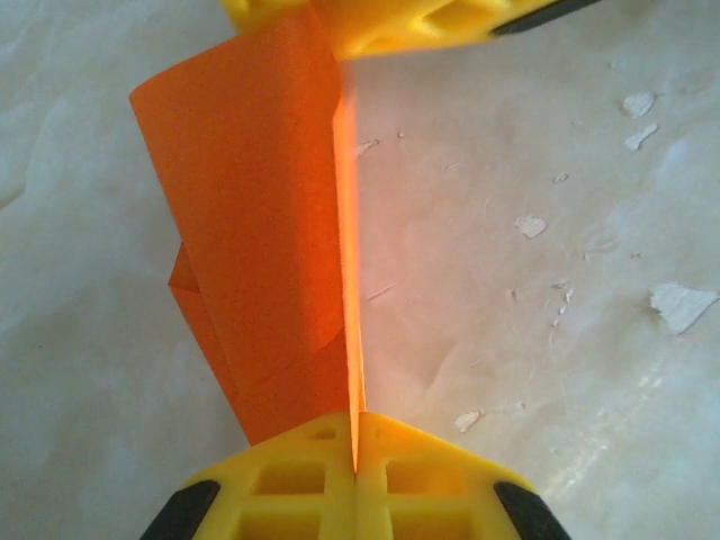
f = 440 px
tool-frame planar fingertip move to the folded paper at (260, 224) (millimetres; positive means right and up) = (-27, 30)
the folded paper at (260, 224) along-axis distance ahead of gripper (millimetres) = 46
